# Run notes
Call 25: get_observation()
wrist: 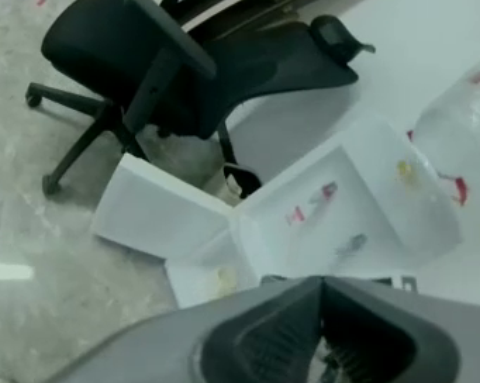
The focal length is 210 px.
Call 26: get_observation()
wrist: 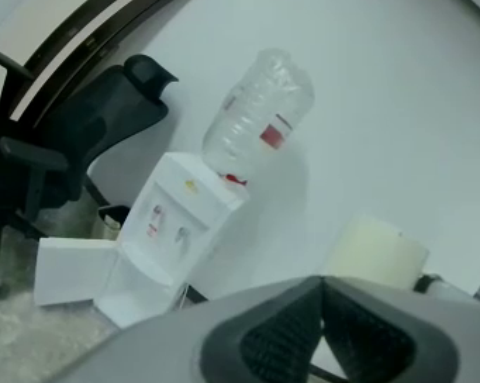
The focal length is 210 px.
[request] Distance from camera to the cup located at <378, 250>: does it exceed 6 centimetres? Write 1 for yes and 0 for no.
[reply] 1
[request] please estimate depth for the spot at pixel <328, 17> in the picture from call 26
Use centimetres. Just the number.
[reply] 91.6
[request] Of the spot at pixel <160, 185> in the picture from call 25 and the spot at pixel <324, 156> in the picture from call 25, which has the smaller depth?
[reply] spot at pixel <324, 156> in the picture from call 25
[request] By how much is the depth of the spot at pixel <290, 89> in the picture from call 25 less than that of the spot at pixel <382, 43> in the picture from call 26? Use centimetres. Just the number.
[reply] 24.6
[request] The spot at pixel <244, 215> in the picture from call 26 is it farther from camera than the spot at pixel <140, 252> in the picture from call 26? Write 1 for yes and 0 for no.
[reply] 1
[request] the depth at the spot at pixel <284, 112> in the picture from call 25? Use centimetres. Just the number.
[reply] 105.5
